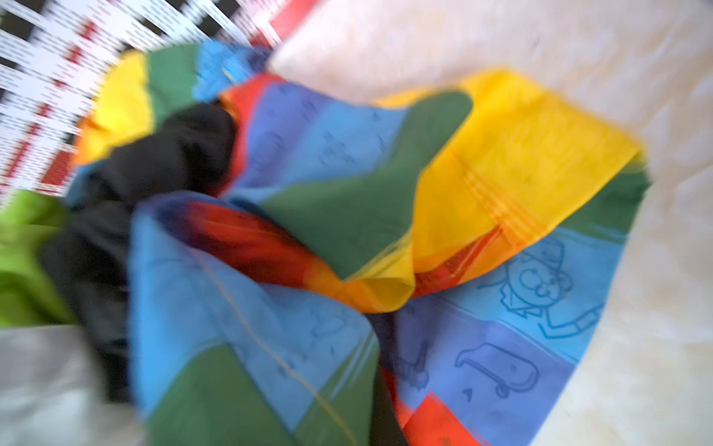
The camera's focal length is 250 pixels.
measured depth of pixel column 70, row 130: 12 inches
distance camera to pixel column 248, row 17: 11 inches
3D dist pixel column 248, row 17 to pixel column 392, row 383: 14 inches
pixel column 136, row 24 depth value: 10 inches
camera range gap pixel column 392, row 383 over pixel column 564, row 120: 1 inch
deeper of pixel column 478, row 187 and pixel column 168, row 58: Pixel column 168, row 58
